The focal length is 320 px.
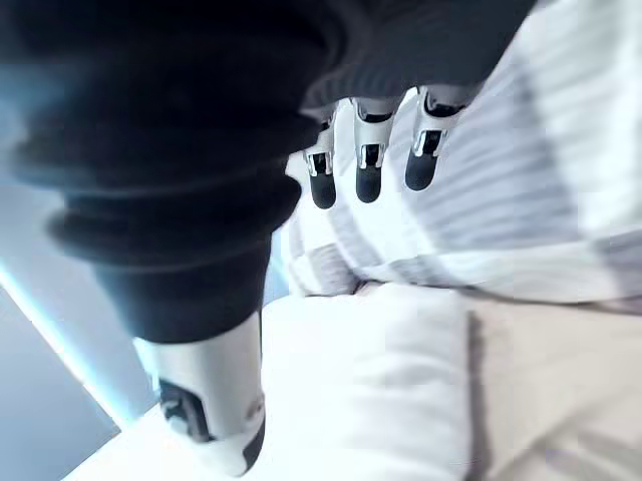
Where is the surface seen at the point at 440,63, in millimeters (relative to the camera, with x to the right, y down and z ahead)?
(33, -47, 77)

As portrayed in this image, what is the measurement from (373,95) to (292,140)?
3.7cm

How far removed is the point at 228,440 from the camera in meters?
0.086

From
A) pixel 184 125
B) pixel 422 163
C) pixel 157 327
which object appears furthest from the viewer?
pixel 422 163

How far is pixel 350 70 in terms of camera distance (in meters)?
0.069

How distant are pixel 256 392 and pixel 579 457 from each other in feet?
0.591

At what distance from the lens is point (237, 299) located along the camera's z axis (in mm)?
71

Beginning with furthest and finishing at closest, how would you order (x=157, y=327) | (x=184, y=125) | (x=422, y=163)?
(x=422, y=163)
(x=157, y=327)
(x=184, y=125)

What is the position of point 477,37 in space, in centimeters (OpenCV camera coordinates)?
(3.9, -4.9, 7.1)

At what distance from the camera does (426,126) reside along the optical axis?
147 mm

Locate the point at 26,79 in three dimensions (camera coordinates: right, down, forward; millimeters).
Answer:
(-37, -23, 41)

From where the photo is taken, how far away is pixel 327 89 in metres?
0.074

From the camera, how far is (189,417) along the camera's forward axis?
82mm

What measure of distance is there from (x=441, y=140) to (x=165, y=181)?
0.484 ft

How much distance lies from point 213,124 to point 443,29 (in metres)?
0.052

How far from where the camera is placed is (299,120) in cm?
6.0

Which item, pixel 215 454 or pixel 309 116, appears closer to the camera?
pixel 309 116

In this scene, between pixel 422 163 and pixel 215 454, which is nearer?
pixel 215 454

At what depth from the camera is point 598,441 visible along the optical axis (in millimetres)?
160

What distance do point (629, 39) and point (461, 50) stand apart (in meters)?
0.159

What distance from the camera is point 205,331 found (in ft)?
0.234

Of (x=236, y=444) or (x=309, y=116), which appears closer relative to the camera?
(x=309, y=116)

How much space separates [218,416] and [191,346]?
2.3 centimetres
